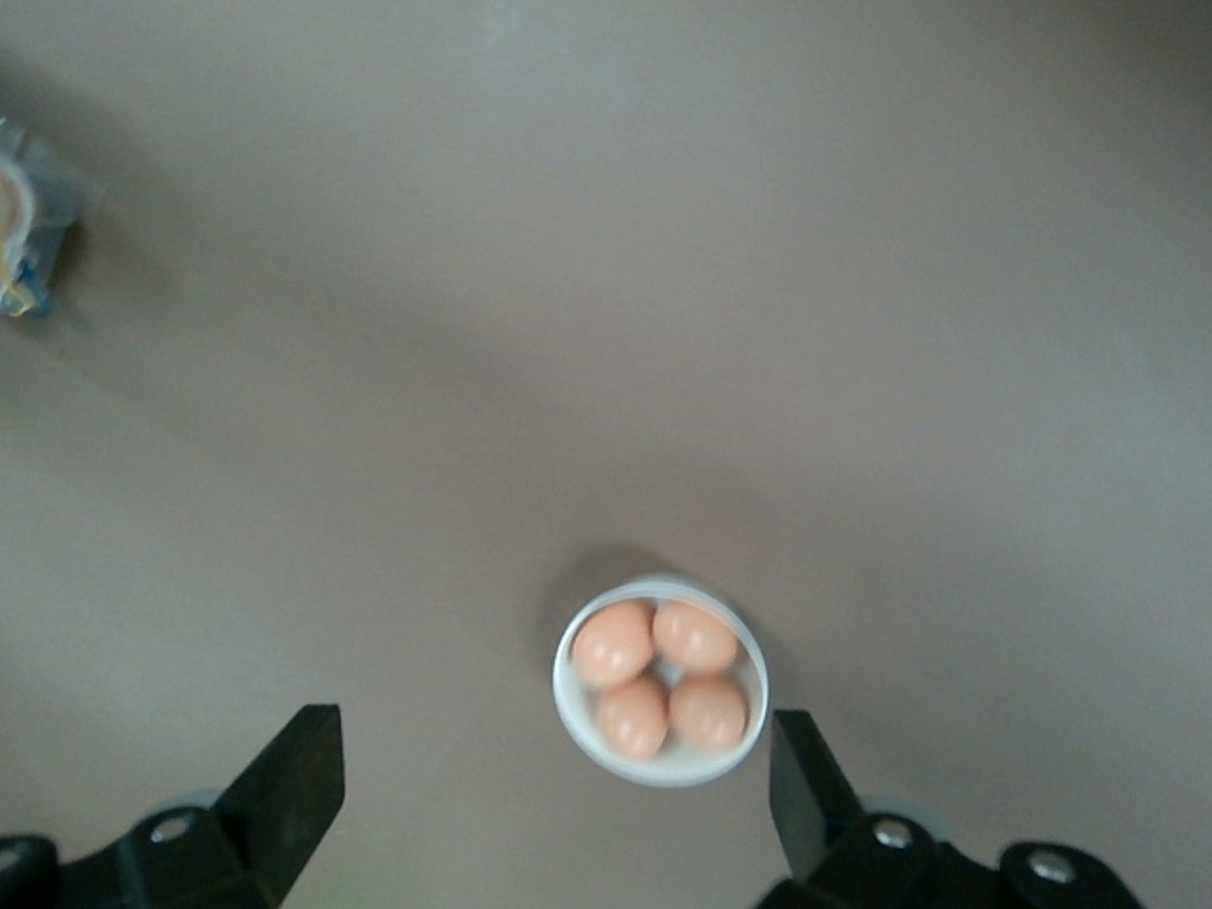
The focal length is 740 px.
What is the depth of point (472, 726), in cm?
49.2
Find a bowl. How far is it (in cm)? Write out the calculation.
Location: (684, 766)
Endpoints: (613, 590), (708, 780)
Size in pixels = √((708 - 613)² + (780 - 590)²) = 212 px
Real size ≈ 12.2 cm
Distance from the camera = focal length × real size / size in pixels = 740 × 12.2 / 212 = 42.6 cm
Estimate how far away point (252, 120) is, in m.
0.429
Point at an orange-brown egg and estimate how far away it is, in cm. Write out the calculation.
Location: (612, 648)
Endpoints: (572, 643), (652, 643)
Size in pixels = 652 - 572 = 80 px
Real size ≈ 4.5 cm
Distance from the camera = focal length × real size / size in pixels = 740 × 4.5 / 80 = 41.6 cm
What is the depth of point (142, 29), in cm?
42.9
